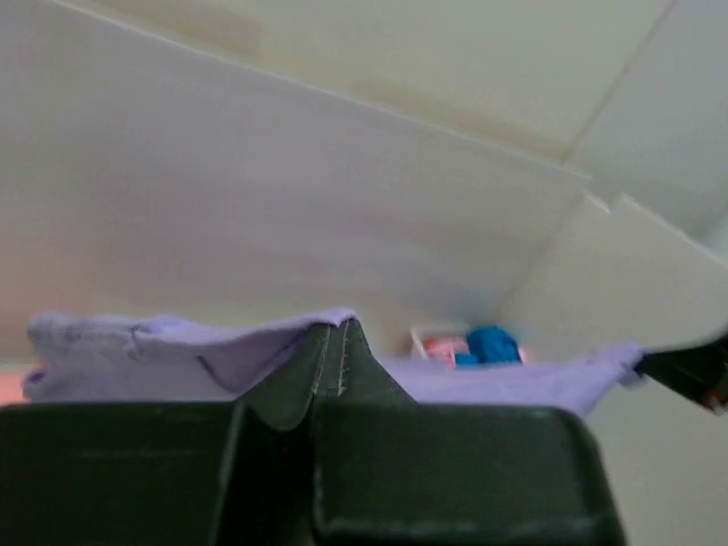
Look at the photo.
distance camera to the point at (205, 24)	532 mm
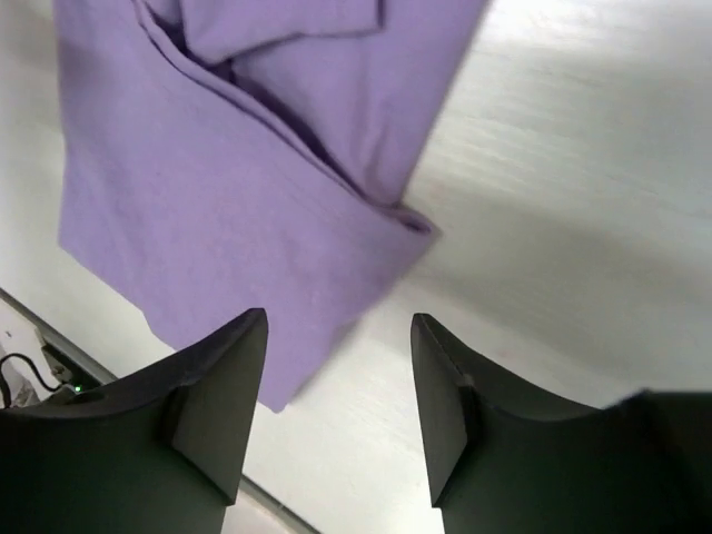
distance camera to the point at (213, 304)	306 mm
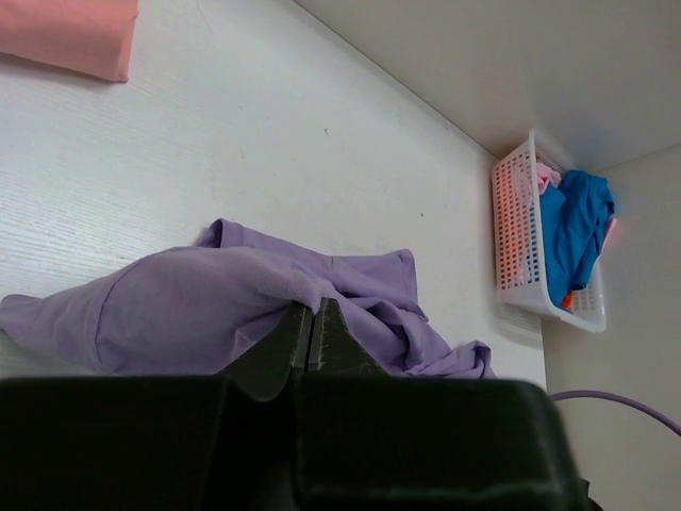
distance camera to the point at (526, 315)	812 mm
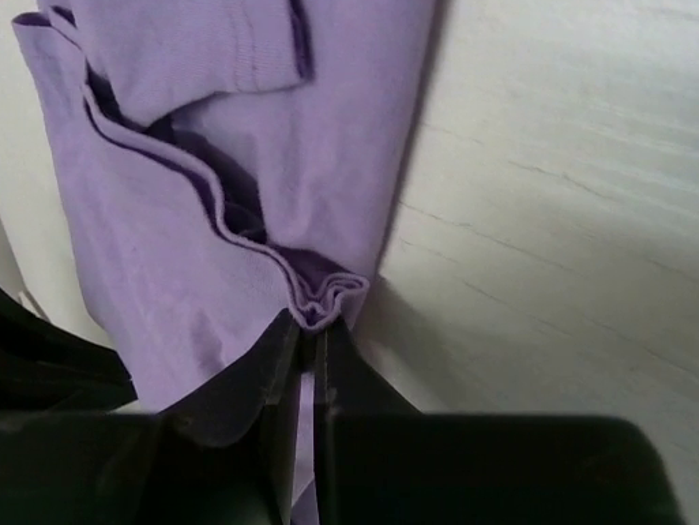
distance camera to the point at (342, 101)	123 mm
